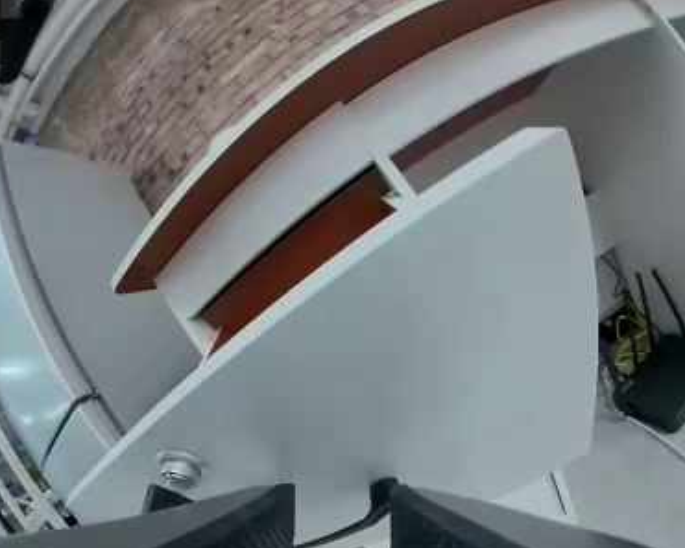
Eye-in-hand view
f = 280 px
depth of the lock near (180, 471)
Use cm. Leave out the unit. 8.5
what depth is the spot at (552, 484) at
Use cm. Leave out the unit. 25.6
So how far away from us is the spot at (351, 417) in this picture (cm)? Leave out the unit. 7.8
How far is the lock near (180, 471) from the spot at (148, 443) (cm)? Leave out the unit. 1.8
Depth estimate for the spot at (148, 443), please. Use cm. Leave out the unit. 8.8
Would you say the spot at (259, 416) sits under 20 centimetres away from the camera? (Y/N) Y
